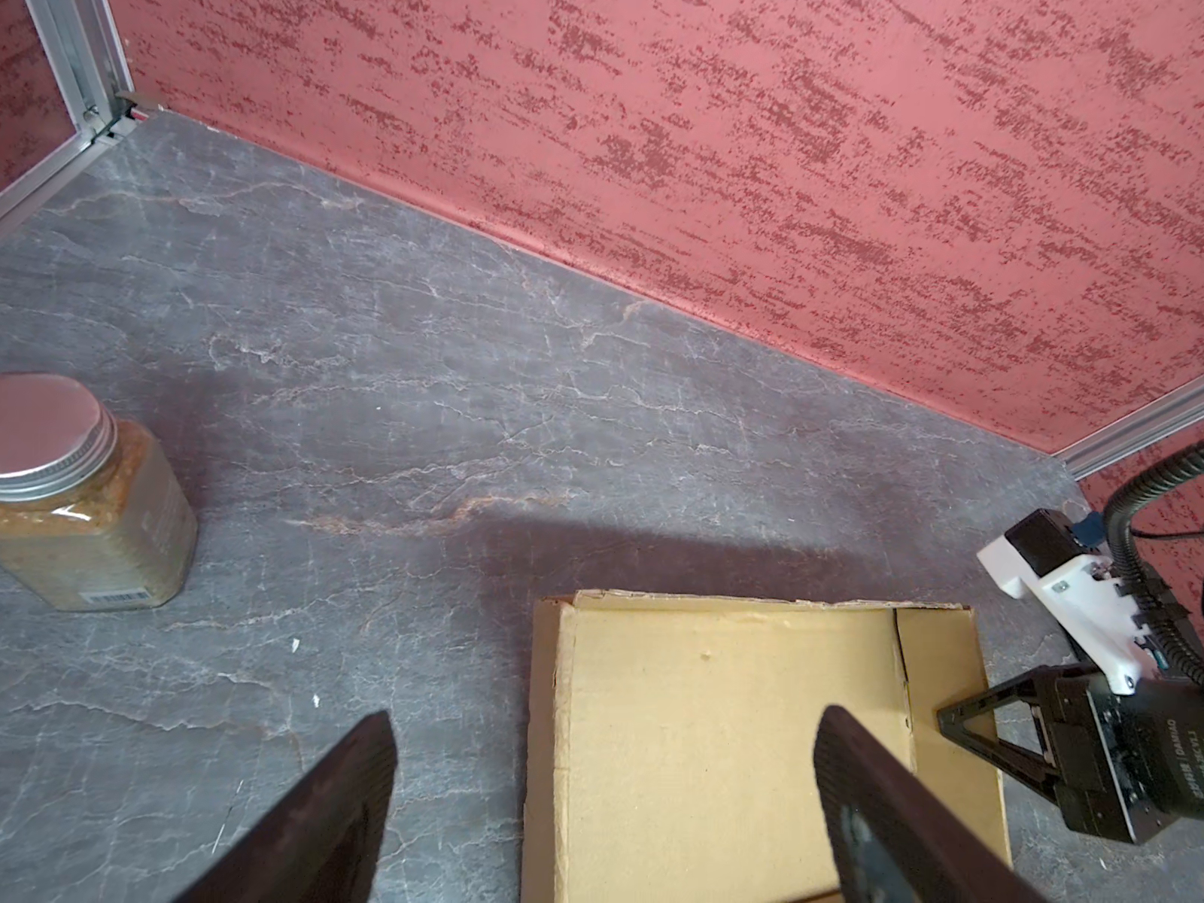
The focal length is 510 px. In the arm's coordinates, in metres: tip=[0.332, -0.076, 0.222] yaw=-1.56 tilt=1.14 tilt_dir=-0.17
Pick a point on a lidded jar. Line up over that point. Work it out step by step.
Lidded jar: pixel (62, 516)
Where the gripper would land: (436, 812)
Offset right in the picture ≈ -0.158 m
Offset up in the picture ≈ 0.076 m
Picture right, in the arm's axes = (cos(yaw), sin(yaw)) = (cos(-1.56), sin(-1.56)) = (0.011, -1.000)
Picture up, in the arm's axes = (-sin(yaw), cos(yaw)) = (1.000, 0.011)
Move = offset right × picture right + offset up × picture up = -0.158 × (0.011, -1.000) + 0.076 × (1.000, 0.011) = (0.074, 0.159) m
Target = tip + move = (0.332, -0.076) + (0.074, 0.159) = (0.406, 0.083) m
Length of the move = √(0.074² + 0.159²) = 0.175 m
Already lined up (within 0.02 m)? 0.175 ≥ 0.02, so no
